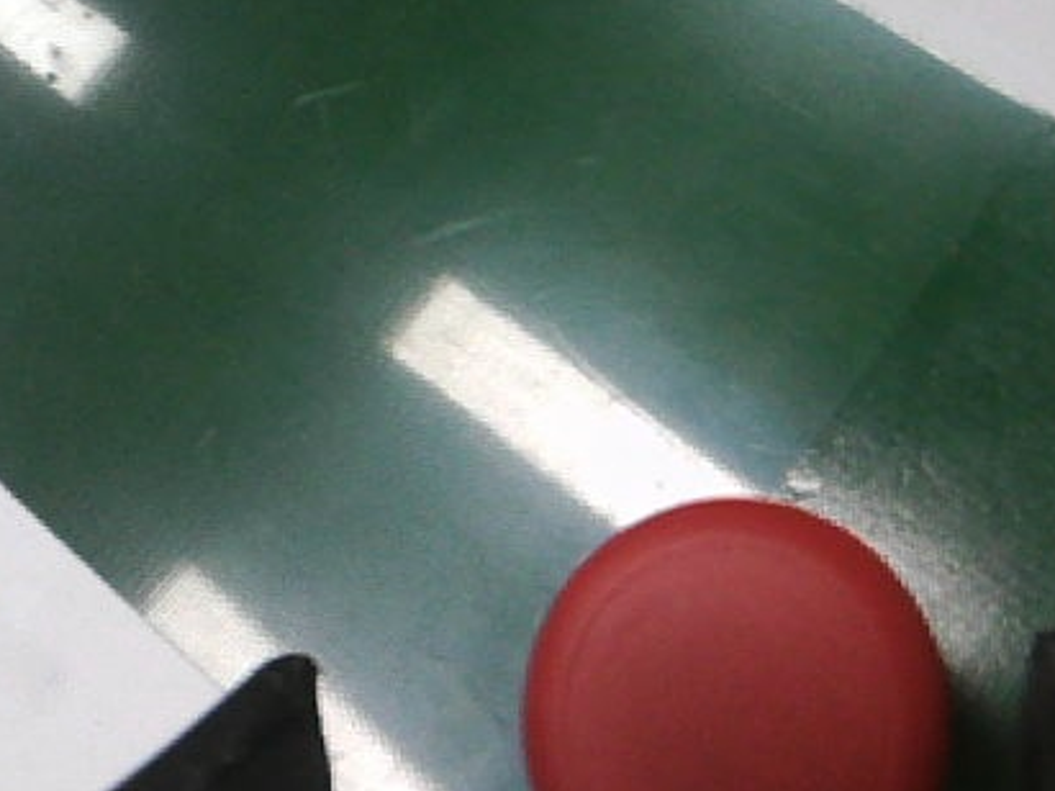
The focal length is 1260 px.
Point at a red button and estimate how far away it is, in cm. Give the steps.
Pixel: (737, 702)
Endpoints: (524, 725), (945, 725)
Span in pixels = 945 - 524 = 421 px
True span ≈ 4.3 cm
Depth = focal length * true span / span in pixels = 1260 * 4.3 / 421 = 12.9 cm
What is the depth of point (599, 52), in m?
0.214
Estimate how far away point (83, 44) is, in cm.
23.5
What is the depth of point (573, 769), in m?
0.128
